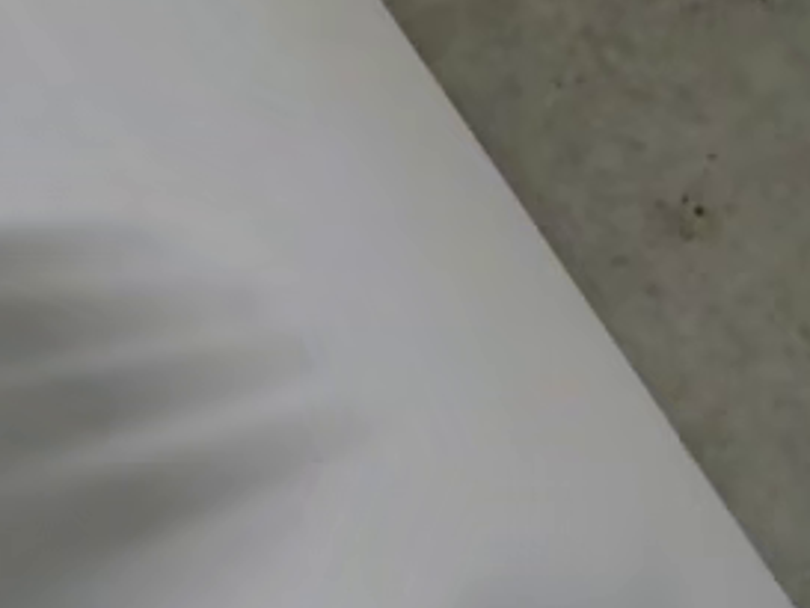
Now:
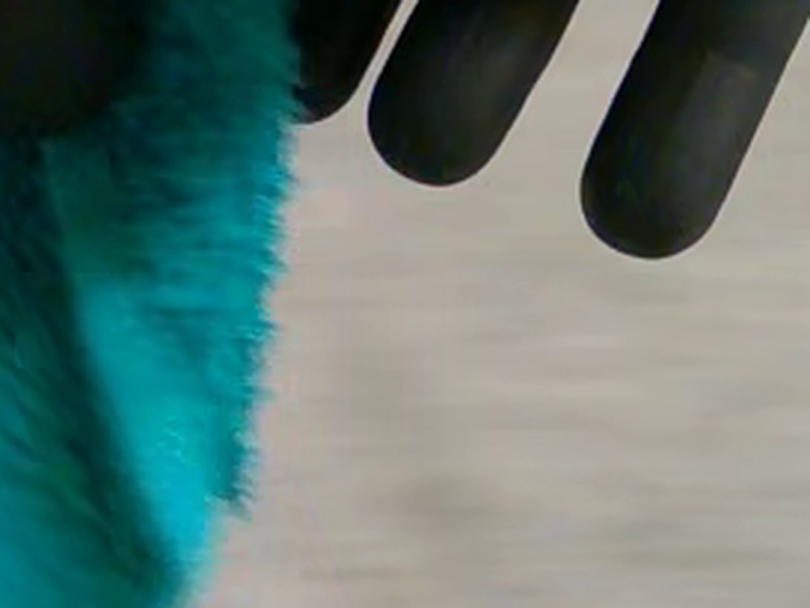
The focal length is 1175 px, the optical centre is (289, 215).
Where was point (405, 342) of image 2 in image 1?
out of view
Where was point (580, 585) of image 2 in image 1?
out of view
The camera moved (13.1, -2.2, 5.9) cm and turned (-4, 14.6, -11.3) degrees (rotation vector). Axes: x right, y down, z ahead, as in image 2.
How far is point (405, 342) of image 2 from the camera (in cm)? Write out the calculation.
Same point in image 1: out of view, so can't triangulate
Depth by eye: about 56.3 cm
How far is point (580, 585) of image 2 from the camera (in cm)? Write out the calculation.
Same point in image 1: out of view, so can't triangulate
Depth by eye: about 54.2 cm
